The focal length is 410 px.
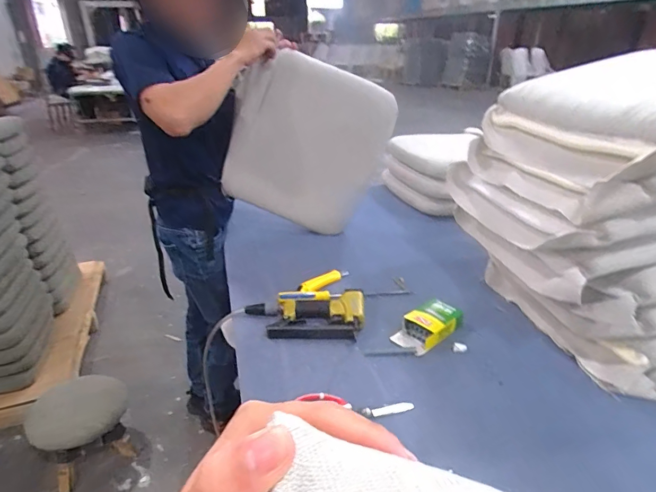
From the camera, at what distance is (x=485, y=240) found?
92.6 centimetres

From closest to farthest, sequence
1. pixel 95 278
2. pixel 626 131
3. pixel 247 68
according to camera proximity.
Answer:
pixel 626 131, pixel 247 68, pixel 95 278

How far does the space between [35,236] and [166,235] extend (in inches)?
48.42

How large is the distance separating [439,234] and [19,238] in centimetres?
185.2

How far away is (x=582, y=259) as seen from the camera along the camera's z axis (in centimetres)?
65.4

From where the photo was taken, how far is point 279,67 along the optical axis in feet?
3.561

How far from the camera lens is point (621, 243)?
61.4 centimetres

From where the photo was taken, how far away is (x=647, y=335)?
68.8 cm

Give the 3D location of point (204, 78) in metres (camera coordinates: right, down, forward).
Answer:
(-0.282, -0.385, 0.948)

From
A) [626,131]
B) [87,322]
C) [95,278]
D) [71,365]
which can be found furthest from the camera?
[95,278]

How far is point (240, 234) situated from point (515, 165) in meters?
0.815

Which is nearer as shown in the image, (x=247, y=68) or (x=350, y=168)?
(x=247, y=68)

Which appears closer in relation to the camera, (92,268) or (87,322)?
(87,322)

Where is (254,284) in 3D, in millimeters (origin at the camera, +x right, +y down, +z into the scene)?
(-230, 122, 1298)

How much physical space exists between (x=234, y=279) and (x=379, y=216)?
51.6cm

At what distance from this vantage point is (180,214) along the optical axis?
1.297 meters

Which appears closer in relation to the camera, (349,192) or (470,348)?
(470,348)

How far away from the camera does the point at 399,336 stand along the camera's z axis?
2.816ft

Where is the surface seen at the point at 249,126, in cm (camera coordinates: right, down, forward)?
(-22.5, -34.2, 118.5)

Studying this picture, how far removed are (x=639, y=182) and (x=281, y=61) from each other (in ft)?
2.783

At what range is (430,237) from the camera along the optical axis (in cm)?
131.4

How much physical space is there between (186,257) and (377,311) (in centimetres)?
64.3

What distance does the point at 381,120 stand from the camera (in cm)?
130.6
